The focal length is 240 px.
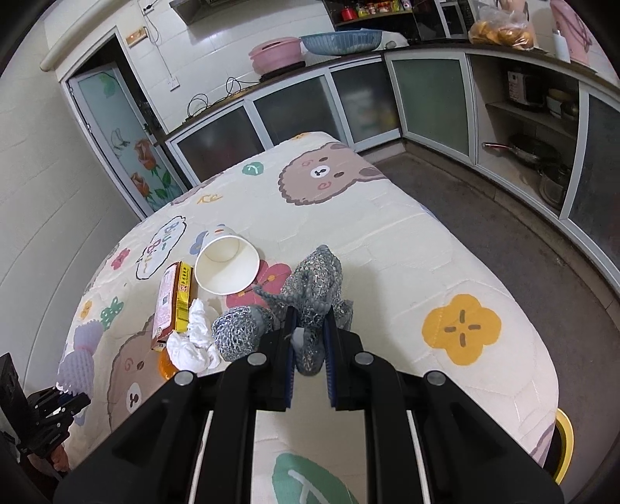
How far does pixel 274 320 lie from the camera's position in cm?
12.0

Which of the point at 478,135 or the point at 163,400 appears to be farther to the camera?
the point at 478,135

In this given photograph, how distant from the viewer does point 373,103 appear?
1.270 metres

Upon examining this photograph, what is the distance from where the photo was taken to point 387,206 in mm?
293

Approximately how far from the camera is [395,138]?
142.5 cm

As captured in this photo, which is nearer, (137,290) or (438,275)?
(438,275)

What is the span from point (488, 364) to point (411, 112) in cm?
149.9

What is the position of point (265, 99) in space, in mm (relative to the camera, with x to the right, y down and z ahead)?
(-245, -831, 1093)

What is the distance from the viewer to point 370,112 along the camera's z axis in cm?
130.8

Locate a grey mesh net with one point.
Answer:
(310,291)

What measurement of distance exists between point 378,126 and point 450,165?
0.556 metres

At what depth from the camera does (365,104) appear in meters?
1.266

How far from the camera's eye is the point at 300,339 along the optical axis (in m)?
0.111

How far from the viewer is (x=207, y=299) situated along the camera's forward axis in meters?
0.284

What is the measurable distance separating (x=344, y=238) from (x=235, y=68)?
177.8cm

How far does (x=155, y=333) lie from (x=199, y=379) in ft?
0.745

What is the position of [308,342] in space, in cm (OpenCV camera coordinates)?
(-0.1, 4.5, 11.3)
